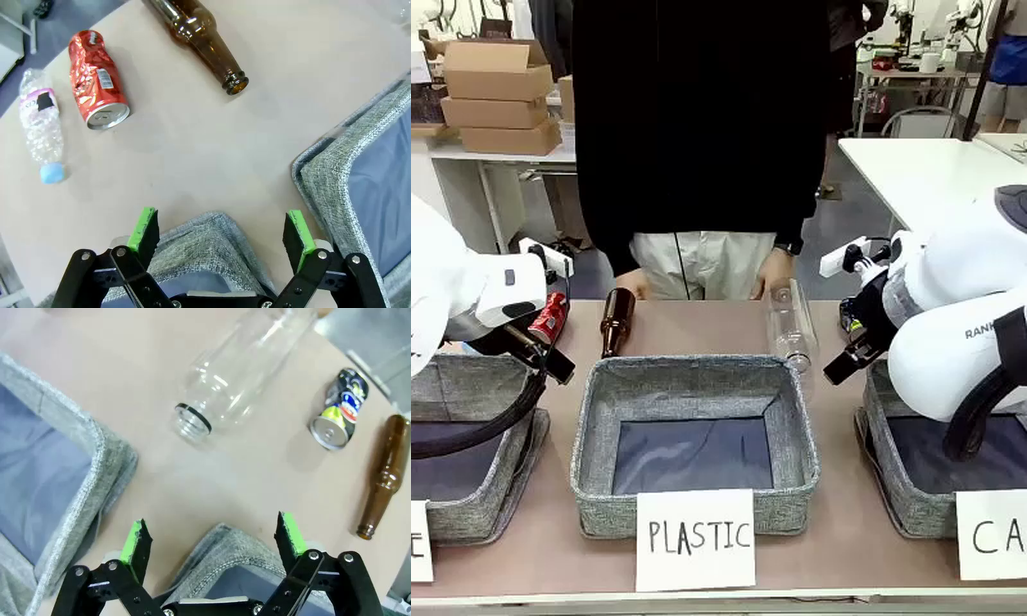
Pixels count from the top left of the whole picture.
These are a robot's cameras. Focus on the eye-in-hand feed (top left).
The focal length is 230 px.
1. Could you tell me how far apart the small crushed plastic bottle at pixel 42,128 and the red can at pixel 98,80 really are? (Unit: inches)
Around 4 inches
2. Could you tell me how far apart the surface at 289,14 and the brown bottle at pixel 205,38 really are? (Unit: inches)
Around 5 inches
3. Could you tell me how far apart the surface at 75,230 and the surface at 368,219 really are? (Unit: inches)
Around 14 inches
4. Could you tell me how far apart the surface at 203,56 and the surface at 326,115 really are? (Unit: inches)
Around 6 inches
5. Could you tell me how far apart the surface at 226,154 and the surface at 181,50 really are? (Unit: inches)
Around 5 inches
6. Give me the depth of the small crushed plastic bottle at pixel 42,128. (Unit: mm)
Around 244 millimeters
